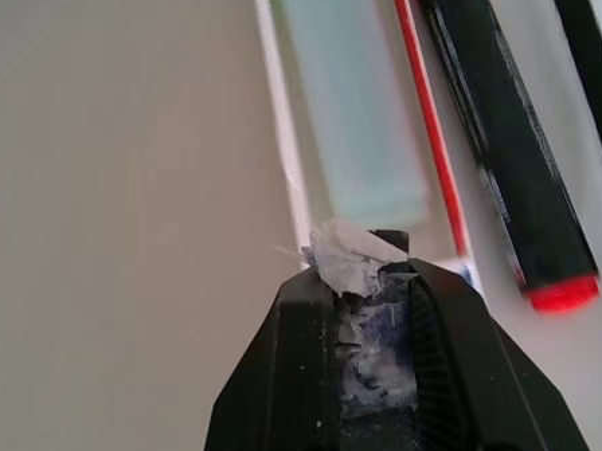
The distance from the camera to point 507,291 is thirteen centimetres.
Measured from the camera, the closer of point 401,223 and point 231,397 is point 231,397.
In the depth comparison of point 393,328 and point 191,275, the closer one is point 393,328.
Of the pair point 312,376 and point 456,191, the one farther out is point 456,191.
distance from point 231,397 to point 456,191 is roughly nine centimetres
